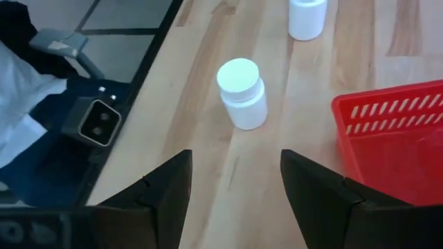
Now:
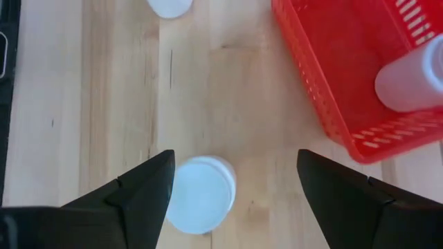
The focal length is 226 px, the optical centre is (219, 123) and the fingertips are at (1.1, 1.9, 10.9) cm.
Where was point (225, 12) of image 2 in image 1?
[293, 134]
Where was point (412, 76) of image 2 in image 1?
out of view
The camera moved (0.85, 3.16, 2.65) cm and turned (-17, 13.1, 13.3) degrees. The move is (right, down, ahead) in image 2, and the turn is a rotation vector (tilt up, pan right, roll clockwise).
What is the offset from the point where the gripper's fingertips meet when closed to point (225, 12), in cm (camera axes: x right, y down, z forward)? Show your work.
Match in image 1: (293, 134)
Lens distortion: small
Without the rotation = (293, 134) rotated by (17, -13.1, -13.3) degrees = (233, 56)
Parallax in y = 56 − 12 = 44 px
Pixels from centre = 56 − 123 = -67 px
Depth = (focal length × move down − pixels from centre × move ahead) / parallax = (226 × 3.16 − (-67) × 2.65) / 44 = (714.16 − (-177.55)) / 44 = 891.71 / 44 = 20.3 cm
Right of the camera = (x − centre x) × depth / focal length = (225 − 219) × 20.3 / 226 = 0.5 cm
Down from the camera = (y − centre y) × depth / focal length = (12 − 123) × 20.3 / 226 = -10.0 cm
From the fingertips = (right, down, depth) − fingertips = (0.5, -10.0, 20.3) − (1.1, 1.9, 10.9) = (-0.6, -11.9, 9.4) cm
Between the fingers? no
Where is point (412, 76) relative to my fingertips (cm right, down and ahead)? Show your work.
Match in image 1: out of view, so can't triangulate
Depth ≈ 13.6 cm
Right of the camera ≈ 11.8 cm
Down from the camera ≈ -2.9 cm
From the fingertips = (right, down, depth) − fingertips = (11.8, -2.9, 13.6) − (1.1, 1.9, 10.9) = (10.7, -4.8, 2.7) cm
Between the fingers? no
